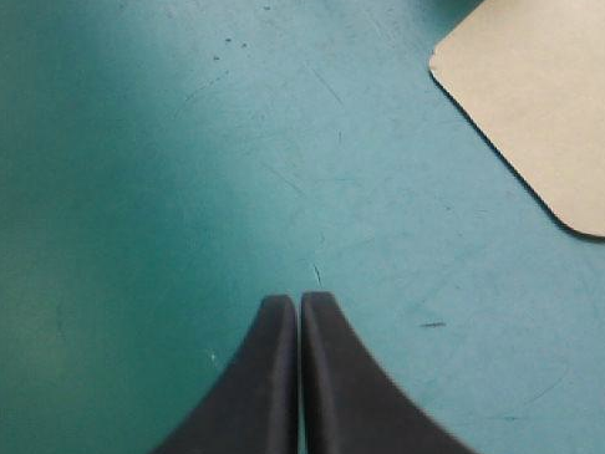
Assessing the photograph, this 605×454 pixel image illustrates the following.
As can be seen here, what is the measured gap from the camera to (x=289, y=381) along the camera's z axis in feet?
0.300

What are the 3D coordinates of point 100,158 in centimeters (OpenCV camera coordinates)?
(-9.4, -3.2, 28.2)

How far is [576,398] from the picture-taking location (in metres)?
0.221

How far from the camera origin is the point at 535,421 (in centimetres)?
21.9

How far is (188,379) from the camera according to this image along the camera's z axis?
9.32 inches

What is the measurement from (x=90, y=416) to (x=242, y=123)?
0.137 meters

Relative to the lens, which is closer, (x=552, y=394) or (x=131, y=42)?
(x=552, y=394)

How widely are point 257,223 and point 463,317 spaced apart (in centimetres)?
9.0

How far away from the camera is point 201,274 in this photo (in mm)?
253

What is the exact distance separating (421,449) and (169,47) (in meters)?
0.274

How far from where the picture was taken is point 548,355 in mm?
228

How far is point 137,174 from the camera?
0.907ft

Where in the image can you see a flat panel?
(594,97)

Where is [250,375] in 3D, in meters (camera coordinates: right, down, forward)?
(-0.007, 0.021, 0.088)

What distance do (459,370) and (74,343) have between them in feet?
0.487

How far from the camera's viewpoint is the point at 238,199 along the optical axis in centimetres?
26.6
